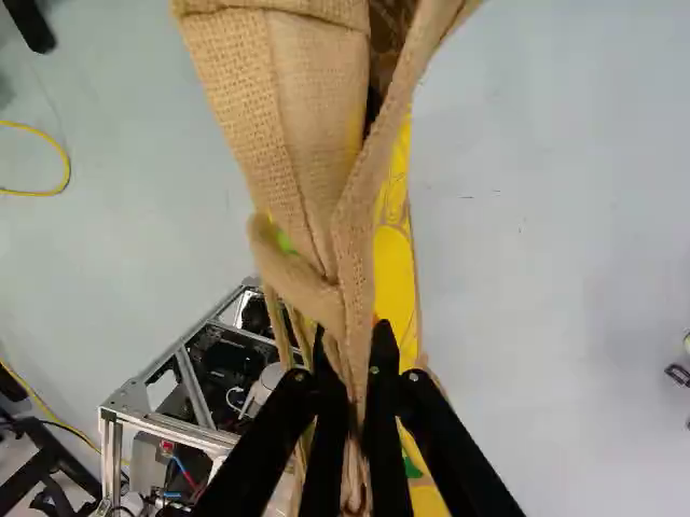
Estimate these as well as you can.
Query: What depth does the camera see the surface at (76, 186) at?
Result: 805mm
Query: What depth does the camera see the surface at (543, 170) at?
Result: 754mm
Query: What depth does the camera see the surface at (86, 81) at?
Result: 706mm
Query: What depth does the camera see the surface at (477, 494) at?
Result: 80mm
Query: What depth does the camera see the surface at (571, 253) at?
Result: 834mm
